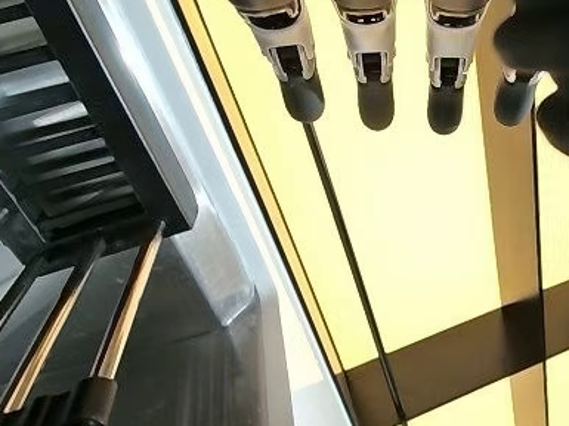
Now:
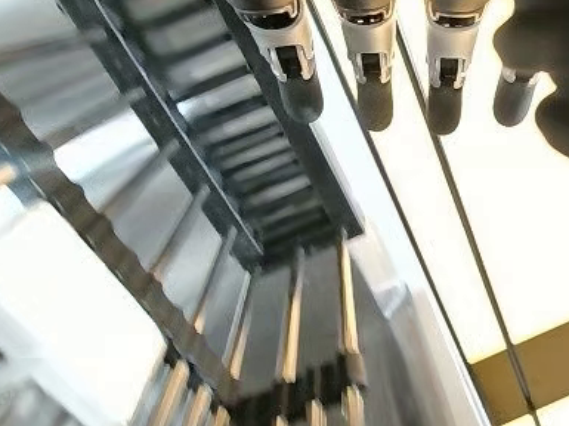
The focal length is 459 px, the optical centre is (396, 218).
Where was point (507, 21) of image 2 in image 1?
on the gripper
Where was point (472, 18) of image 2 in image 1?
on the gripper
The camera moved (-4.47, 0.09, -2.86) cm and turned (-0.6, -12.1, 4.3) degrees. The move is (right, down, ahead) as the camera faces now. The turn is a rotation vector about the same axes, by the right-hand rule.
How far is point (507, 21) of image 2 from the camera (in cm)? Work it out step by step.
In image 1: it moves with the camera, so can't triangulate
Estimated depth ≈ 6.3 cm
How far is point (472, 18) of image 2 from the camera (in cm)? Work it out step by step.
In image 1: it moves with the camera, so can't triangulate
Estimated depth ≈ 12.9 cm
